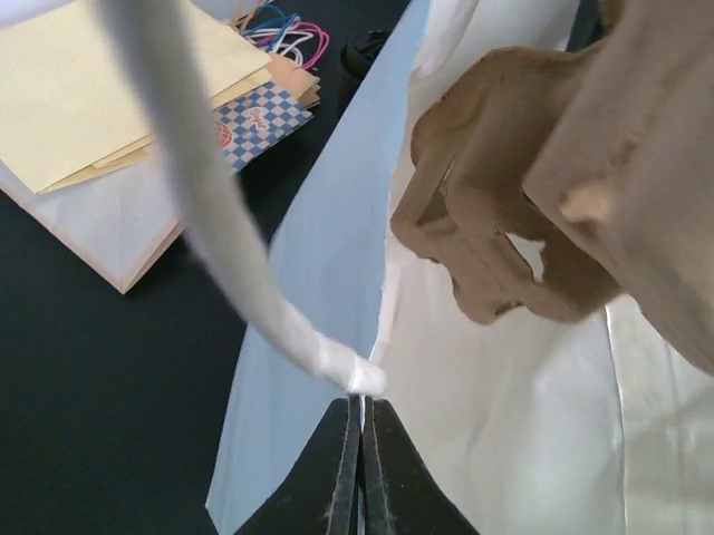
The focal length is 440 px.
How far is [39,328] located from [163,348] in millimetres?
116

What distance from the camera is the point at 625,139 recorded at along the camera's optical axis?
3.12 inches

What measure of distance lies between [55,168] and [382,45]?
0.33 m

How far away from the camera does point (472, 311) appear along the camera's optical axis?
0.17 meters

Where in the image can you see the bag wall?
[524,424]

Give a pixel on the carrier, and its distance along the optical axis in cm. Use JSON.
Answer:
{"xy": [625, 146], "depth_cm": 7.9}

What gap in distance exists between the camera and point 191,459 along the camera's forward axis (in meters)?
0.34

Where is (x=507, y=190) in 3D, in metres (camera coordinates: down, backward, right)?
(-0.023, -0.125, 0.042)

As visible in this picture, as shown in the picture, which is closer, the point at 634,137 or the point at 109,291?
the point at 634,137

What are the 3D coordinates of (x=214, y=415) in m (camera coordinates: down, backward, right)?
(0.119, -0.358, -0.119)

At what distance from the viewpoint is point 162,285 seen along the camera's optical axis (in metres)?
0.41

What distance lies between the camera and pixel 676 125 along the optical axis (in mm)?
71

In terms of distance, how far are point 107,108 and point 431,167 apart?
0.39 metres

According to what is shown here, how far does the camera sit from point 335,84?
0.56 metres

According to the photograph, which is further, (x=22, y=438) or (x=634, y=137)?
(x=22, y=438)

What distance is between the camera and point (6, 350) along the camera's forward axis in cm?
37.9

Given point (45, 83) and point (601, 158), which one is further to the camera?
point (45, 83)

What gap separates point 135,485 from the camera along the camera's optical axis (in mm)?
331

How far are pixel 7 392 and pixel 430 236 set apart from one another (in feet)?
1.29
